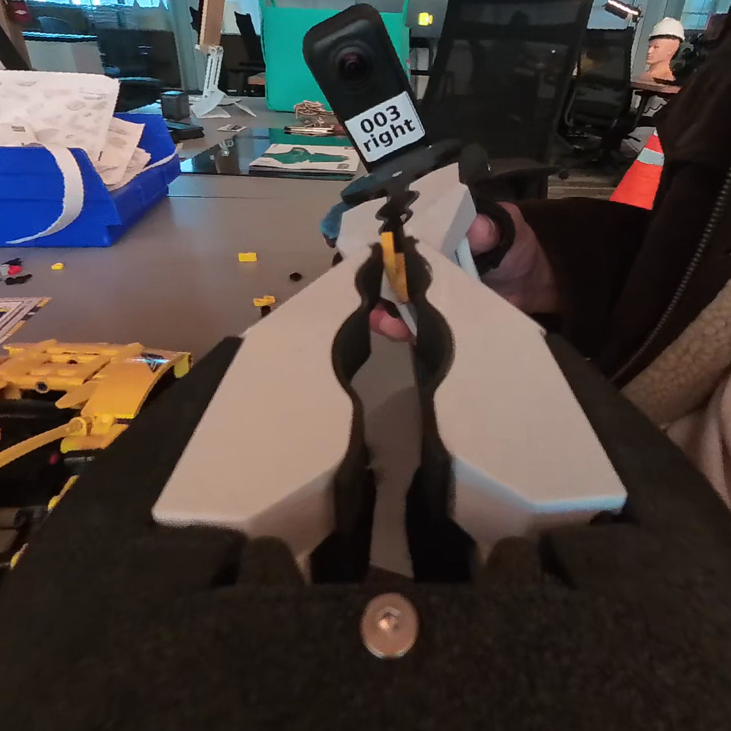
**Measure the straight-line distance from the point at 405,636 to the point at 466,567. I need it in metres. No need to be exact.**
0.17

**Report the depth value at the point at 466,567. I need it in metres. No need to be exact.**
0.21

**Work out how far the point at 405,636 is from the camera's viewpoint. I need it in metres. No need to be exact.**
0.06

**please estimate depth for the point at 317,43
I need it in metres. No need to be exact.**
0.22

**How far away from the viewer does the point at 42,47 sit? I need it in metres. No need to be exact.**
4.04

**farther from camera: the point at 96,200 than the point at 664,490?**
yes

